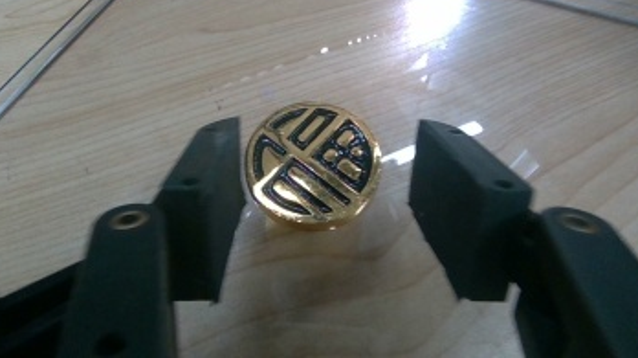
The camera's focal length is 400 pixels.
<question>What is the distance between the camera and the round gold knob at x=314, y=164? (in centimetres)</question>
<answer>around 9.6 cm</answer>
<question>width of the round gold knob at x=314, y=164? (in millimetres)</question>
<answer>around 31 mm</answer>
